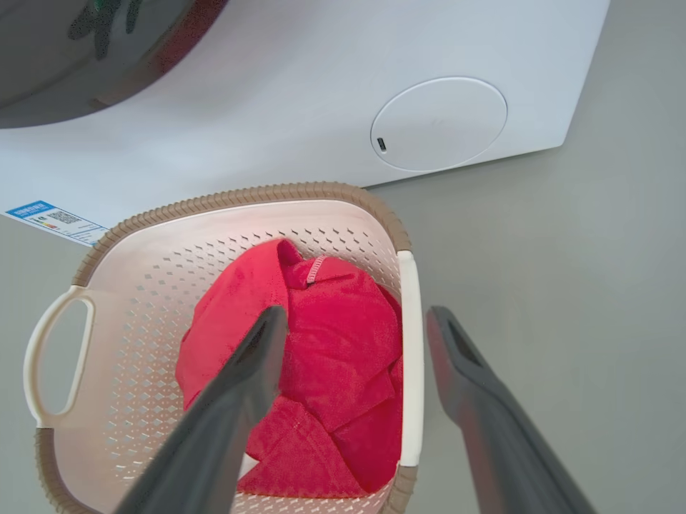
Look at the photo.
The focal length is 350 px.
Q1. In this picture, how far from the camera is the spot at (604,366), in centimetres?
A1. 27.9 cm

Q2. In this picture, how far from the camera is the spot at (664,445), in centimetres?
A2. 24.9 cm

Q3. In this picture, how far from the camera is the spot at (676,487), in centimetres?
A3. 23.5 cm

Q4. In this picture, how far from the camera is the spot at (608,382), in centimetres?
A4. 27.5 cm

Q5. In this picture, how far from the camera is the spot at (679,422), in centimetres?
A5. 24.9 cm

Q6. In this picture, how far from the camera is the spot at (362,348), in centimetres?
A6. 24.1 cm

